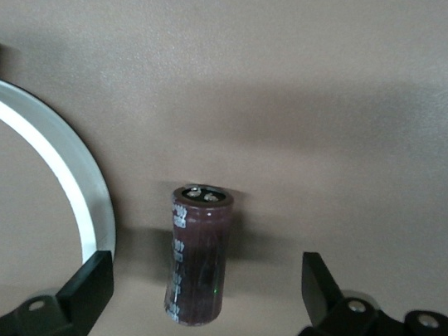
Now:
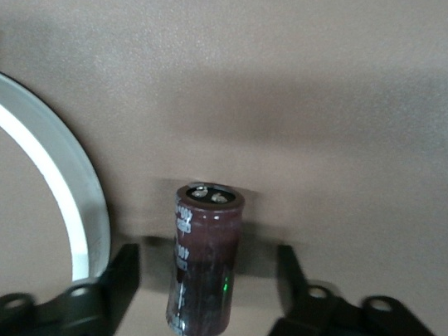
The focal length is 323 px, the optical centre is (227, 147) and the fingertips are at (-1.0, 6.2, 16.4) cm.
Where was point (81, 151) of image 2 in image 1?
[90, 156]
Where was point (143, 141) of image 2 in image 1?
[143, 147]
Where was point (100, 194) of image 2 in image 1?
[107, 195]
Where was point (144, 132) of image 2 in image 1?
[144, 139]
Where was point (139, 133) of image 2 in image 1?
[140, 140]
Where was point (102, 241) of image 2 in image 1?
[108, 238]
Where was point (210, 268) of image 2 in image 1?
[203, 259]
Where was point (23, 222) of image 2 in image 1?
[36, 222]
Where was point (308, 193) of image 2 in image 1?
[291, 193]
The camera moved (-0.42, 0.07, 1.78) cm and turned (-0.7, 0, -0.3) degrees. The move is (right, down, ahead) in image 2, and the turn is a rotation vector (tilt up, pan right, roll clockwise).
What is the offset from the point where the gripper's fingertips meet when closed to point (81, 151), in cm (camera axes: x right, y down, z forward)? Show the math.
Same point in image 1: (90, 156)
Lens distortion: small
Corrected for the turn = (90, 156) rotated by (0.7, 0, 0.3) degrees = (90, 151)
Parallax in x = 90 - 81 = 9 px, too small to triangulate
Depth by eye ≈ 14.9 cm
Right of the camera = (x - centre x) × depth / focal length = (81 - 227) × 14.9 / 323 = -6.7 cm
Down from the camera = (y - centre y) × depth / focal length = (151 - 147) × 14.9 / 323 = 0.2 cm
From the fingertips = (right, down, depth) - fingertips = (-6.7, 0.2, 14.9) - (-1.0, 6.2, 16.4) = (-5.7, -6.0, -1.5) cm
Between the fingers? no
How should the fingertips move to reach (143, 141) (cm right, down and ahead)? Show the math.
Same point in image 1: (143, 147)
Lens distortion: small
Corrected for the turn = (143, 147) rotated by (0.7, 0, 0.3) degrees = (143, 143)
Parallax in y = 143 - 141 = 2 px, too small to triangulate
Depth by eye ≈ 14.8 cm
Right of the camera = (x - centre x) × depth / focal length = (143 - 227) × 14.8 / 323 = -3.8 cm
Down from the camera = (y - centre y) × depth / focal length = (141 - 147) × 14.8 / 323 = -0.3 cm
From the fingertips = (right, down, depth) - fingertips = (-3.8, -0.3, 14.8) - (-1.0, 6.2, 16.4) = (-2.8, -6.5, -1.6) cm
Between the fingers? no
